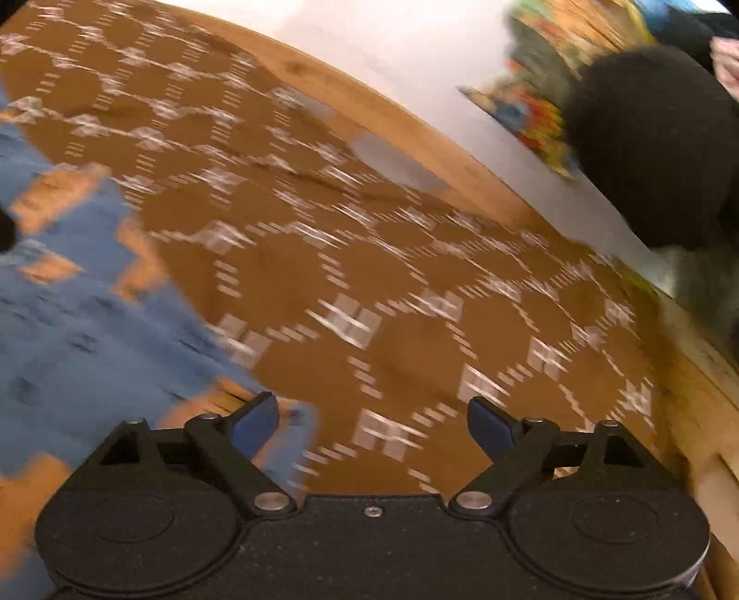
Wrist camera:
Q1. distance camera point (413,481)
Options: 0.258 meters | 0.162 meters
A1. 0.162 meters

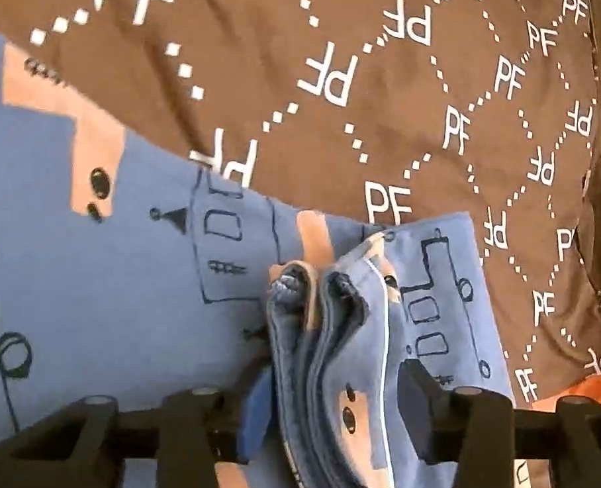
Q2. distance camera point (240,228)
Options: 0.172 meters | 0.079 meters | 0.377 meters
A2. 0.172 meters

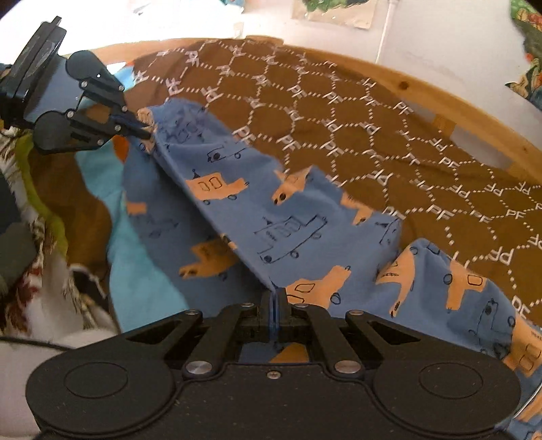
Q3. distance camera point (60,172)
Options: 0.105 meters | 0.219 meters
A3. 0.219 meters

